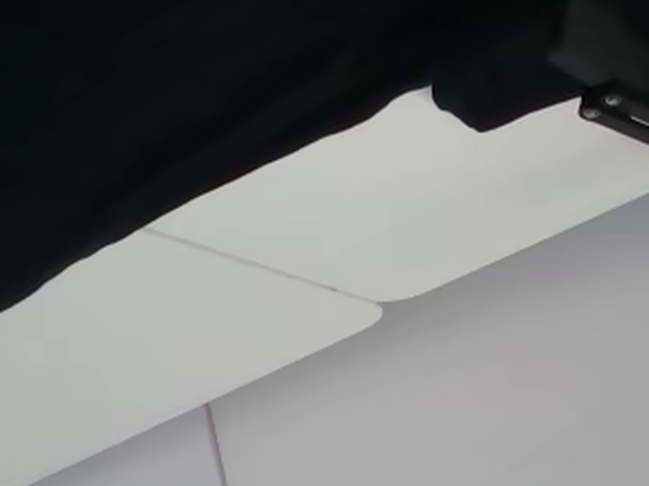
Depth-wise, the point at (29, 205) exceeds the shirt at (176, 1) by 4.7 inches.
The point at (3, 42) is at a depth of 19.8 inches.
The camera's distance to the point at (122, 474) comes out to 40.0 inches.
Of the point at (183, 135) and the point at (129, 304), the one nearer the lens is the point at (183, 135).
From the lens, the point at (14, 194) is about 23.9 inches away.
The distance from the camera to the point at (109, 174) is 24.1 inches.
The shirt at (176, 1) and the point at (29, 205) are 6.4 inches apart.
